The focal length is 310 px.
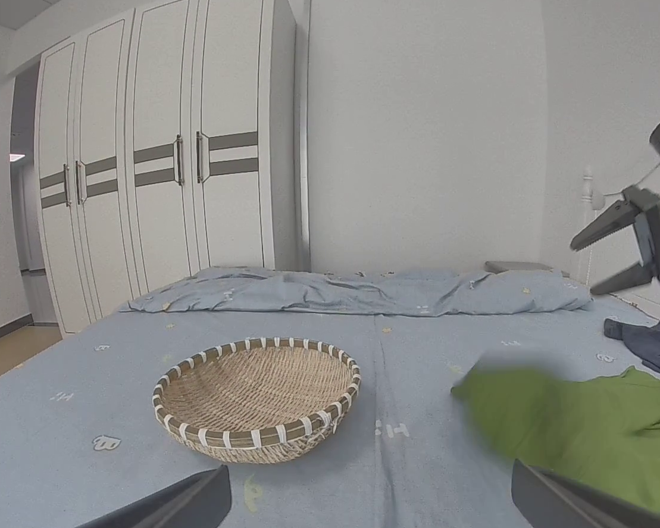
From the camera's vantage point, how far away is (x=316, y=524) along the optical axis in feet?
0.765

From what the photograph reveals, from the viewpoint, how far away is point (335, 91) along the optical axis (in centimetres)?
182.1

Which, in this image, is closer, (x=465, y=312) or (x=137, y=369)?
(x=137, y=369)

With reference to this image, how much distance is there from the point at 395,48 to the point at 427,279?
62.30 inches

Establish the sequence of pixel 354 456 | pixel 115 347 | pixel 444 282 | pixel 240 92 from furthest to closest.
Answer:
pixel 240 92
pixel 444 282
pixel 115 347
pixel 354 456

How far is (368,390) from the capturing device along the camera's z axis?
473mm

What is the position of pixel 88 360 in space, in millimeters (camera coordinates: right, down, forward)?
(-581, 202, 618)

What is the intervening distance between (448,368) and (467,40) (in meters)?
2.108

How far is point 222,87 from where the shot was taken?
1360 millimetres

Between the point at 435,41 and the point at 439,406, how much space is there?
2.145m

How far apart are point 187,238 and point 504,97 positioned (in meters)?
2.022

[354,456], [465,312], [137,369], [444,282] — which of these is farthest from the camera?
[444,282]

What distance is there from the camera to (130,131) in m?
1.431

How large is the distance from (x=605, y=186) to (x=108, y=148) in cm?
246.3

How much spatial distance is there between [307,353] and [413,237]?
152.2 cm

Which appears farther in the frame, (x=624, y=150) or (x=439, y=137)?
(x=439, y=137)

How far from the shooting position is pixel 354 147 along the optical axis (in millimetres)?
1860

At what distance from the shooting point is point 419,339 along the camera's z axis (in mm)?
678

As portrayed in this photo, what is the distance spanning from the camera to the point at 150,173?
1452mm

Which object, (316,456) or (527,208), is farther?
(527,208)

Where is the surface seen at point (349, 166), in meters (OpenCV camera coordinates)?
(0.107, -0.597, 1.878)

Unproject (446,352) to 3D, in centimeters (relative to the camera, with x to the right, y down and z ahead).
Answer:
(24.6, 18.3, 60.4)

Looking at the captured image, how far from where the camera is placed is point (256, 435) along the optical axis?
0.872ft
